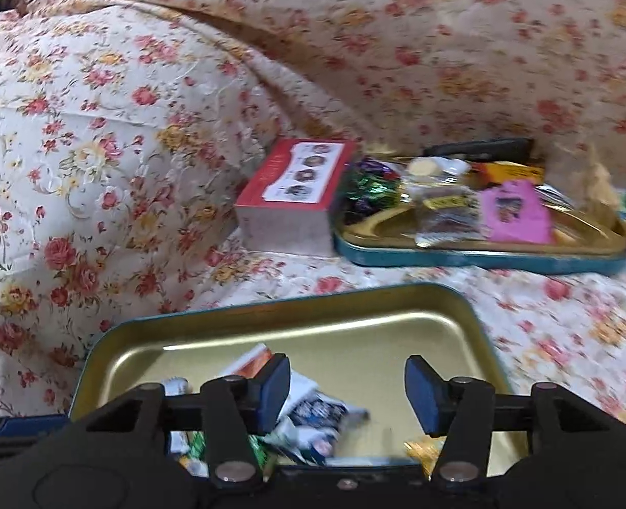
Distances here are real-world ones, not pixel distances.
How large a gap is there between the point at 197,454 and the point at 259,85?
15.94 inches

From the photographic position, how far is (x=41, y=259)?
9.49 inches

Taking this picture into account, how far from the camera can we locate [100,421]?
0.223 ft

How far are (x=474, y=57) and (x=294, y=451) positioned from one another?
40.9cm

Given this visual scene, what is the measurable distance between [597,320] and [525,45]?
0.950ft

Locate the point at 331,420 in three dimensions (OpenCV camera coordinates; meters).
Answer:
(0.010, 0.100, 0.216)

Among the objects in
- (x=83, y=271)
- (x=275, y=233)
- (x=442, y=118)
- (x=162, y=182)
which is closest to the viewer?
(x=83, y=271)

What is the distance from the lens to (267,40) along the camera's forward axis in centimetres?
41.2

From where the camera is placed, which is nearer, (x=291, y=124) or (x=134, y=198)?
(x=134, y=198)

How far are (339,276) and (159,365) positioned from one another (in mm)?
183

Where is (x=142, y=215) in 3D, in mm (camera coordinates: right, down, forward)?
(-154, -36, 318)

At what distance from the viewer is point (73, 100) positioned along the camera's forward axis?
11.47 inches

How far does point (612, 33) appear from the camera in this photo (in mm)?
257

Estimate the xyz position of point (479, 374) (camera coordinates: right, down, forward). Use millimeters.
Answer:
(116, 85, 241)

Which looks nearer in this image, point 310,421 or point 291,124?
point 310,421

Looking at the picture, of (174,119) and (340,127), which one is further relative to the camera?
(340,127)

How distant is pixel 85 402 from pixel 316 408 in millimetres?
186

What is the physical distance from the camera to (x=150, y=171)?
1.048 ft

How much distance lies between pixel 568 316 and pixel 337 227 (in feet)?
0.757

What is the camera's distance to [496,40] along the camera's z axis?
1.067ft

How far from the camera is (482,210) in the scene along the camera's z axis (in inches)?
13.03

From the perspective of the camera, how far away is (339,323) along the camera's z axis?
304mm

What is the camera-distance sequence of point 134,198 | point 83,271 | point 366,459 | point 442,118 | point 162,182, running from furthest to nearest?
point 442,118 → point 162,182 → point 134,198 → point 83,271 → point 366,459
